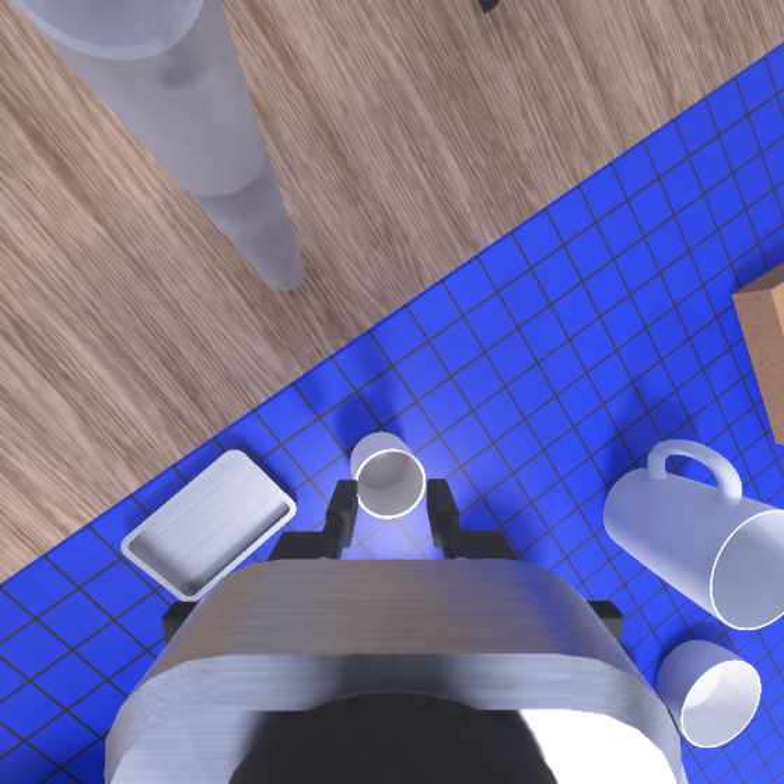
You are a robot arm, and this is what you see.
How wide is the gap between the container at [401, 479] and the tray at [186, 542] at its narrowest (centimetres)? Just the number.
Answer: 4
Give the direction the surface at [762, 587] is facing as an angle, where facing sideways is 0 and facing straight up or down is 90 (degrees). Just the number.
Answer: 1
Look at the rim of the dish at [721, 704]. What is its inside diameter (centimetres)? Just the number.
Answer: 8
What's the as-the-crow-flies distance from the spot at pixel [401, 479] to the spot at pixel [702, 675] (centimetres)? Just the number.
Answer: 30
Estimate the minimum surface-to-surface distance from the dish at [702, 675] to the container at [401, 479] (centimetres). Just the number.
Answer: 29
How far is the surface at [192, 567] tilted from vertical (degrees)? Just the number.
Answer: 90
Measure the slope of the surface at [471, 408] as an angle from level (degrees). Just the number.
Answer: 0
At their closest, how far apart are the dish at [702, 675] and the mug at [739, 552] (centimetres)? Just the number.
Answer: 10
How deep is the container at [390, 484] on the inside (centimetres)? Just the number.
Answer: 4
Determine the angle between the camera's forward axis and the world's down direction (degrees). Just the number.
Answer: 13
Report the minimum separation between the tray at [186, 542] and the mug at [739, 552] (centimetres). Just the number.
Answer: 23
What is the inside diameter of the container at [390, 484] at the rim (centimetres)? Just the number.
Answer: 4
